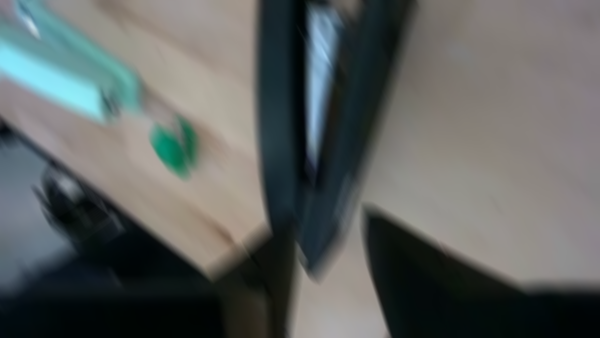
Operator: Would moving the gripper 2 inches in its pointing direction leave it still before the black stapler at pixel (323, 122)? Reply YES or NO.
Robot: NO
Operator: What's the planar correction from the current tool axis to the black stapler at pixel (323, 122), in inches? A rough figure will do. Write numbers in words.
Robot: left by zero inches / up by one inch
